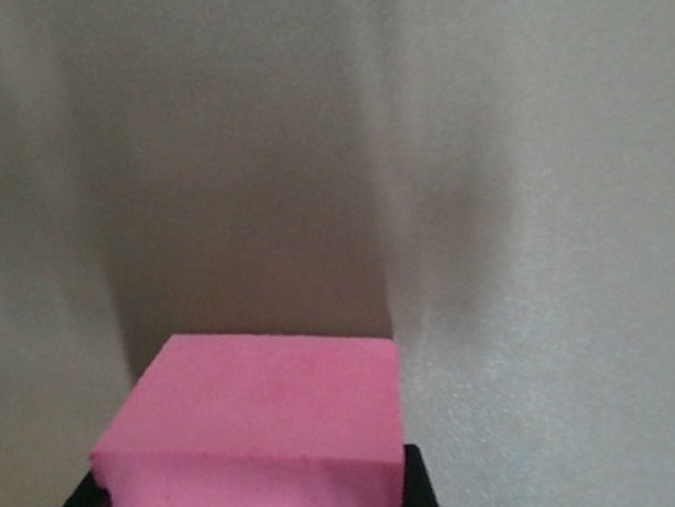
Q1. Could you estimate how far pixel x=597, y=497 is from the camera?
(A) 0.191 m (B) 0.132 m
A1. (A) 0.191 m

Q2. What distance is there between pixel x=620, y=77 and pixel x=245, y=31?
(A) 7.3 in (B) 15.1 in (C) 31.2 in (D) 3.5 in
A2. (D) 3.5 in

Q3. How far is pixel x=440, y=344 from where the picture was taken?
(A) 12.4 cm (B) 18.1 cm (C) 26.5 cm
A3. (B) 18.1 cm

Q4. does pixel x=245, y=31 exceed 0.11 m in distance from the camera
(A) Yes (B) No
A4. (A) Yes

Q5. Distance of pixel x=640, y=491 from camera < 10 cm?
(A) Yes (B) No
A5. (B) No

